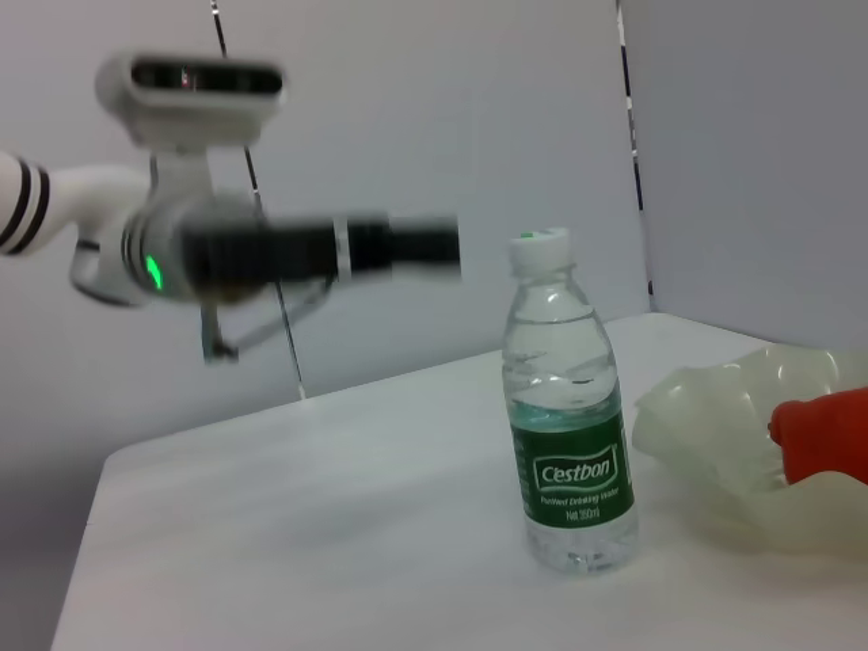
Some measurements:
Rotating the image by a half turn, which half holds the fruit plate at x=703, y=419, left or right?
left
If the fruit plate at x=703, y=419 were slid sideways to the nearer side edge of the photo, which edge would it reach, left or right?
right
